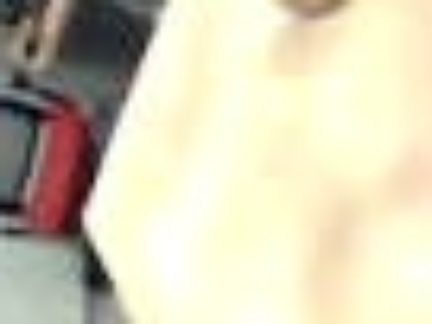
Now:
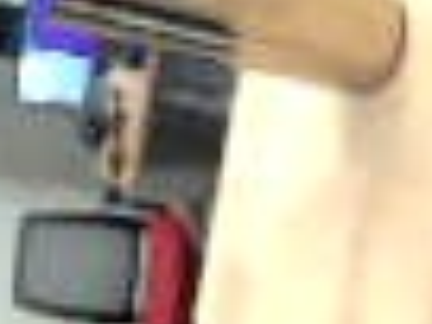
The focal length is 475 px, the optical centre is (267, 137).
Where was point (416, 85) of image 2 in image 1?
[362, 18]
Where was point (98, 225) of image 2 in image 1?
out of view
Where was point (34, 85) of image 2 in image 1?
out of view
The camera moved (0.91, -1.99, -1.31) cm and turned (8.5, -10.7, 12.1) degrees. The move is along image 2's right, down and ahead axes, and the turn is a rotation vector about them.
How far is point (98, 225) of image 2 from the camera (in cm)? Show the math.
In image 1: out of view, so can't triangulate
Depth ≈ 186.7 cm
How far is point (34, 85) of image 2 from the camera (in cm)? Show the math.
In image 1: out of view, so can't triangulate
Depth ≈ 195.2 cm
